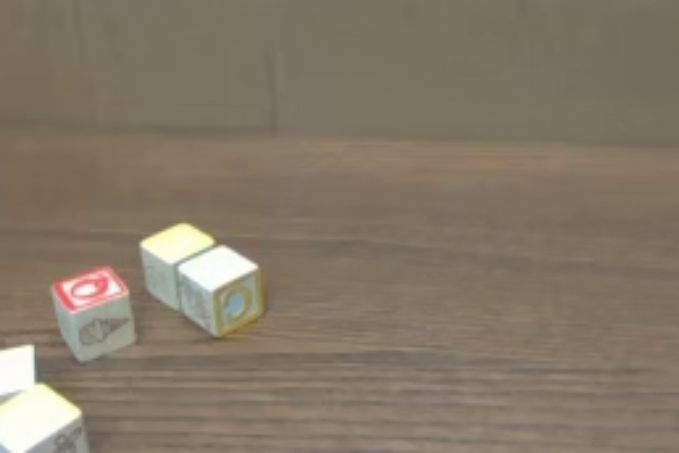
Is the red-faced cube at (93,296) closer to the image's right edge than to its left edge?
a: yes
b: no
b: no
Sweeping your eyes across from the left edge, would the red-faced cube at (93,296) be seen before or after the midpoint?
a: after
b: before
b: before
